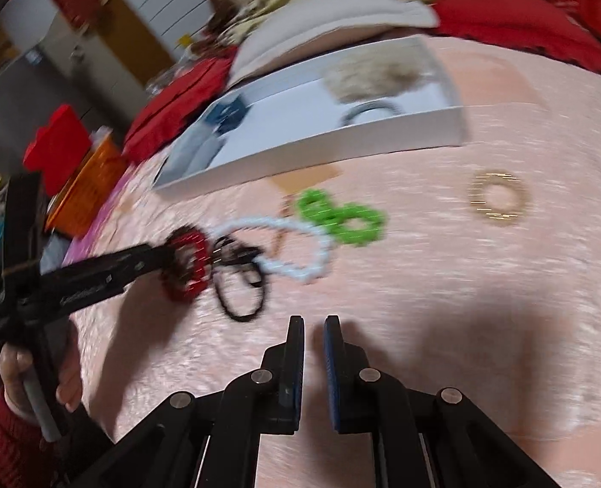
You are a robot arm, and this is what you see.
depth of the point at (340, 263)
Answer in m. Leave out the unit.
0.156
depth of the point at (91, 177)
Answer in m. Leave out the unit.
0.532
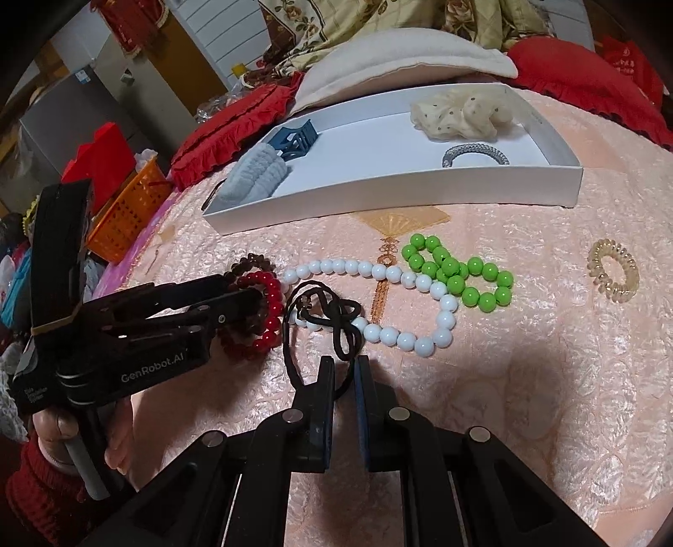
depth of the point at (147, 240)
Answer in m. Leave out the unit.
0.423
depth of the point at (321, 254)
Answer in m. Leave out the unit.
0.181
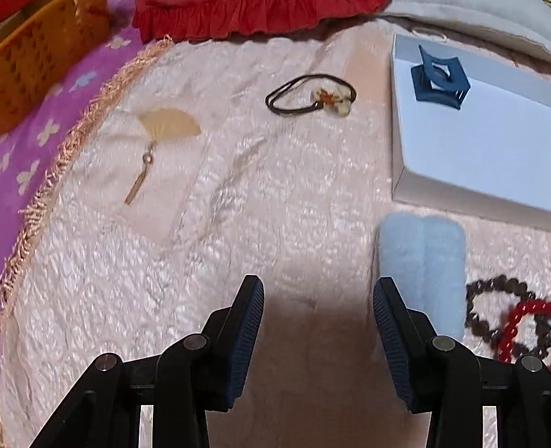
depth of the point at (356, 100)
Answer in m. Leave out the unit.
0.249
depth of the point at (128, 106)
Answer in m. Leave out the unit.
0.270
